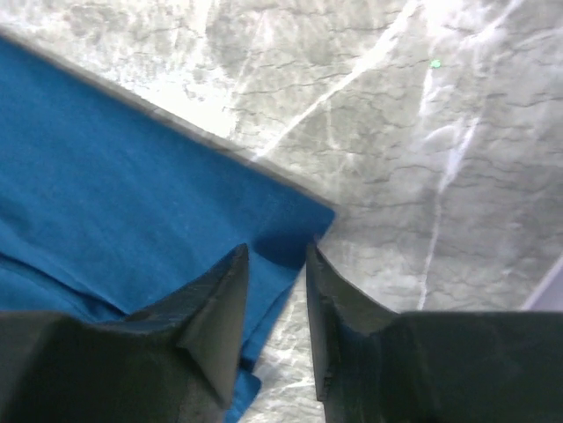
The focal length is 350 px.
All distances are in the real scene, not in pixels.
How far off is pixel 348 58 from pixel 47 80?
0.133m

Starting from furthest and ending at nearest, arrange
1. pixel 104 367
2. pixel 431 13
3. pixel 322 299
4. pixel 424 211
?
pixel 424 211
pixel 431 13
pixel 322 299
pixel 104 367

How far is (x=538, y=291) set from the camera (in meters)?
0.157

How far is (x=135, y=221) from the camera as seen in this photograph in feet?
0.601

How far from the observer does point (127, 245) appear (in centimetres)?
19.2

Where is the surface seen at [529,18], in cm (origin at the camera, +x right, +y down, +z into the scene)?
(7.7, -6.1, 10.9)

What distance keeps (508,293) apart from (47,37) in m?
0.235

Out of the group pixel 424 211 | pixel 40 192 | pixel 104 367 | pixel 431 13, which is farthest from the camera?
pixel 40 192

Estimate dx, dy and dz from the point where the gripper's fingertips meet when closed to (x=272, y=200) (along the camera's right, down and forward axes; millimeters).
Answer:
(-2, -23, 10)

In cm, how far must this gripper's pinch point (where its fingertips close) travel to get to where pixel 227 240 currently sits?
3.7

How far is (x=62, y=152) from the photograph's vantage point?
0.562 feet

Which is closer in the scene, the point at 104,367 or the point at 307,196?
the point at 104,367

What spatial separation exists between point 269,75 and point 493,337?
0.124m

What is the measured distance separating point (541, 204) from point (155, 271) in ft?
0.622

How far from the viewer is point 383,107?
0.132m

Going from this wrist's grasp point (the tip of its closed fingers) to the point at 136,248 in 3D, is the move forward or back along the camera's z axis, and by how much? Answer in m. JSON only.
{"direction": "forward", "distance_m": 0.042}

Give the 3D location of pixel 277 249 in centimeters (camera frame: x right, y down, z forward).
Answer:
(-0.5, 2.0, 17.1)

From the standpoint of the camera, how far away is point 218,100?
0.144 metres

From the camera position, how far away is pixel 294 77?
133mm

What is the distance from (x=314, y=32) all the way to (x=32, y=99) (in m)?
0.134

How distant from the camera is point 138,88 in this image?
0.149m

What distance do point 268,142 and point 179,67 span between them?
0.154 feet

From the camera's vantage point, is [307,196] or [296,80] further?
[307,196]

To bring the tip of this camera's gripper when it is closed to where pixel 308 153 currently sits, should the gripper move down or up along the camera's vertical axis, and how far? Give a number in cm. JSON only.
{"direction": "up", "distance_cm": 4.2}

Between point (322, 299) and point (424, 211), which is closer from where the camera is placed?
point (322, 299)

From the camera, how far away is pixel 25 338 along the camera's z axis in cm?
3.2

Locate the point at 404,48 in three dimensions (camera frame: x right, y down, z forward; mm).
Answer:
(41, -57, 120)
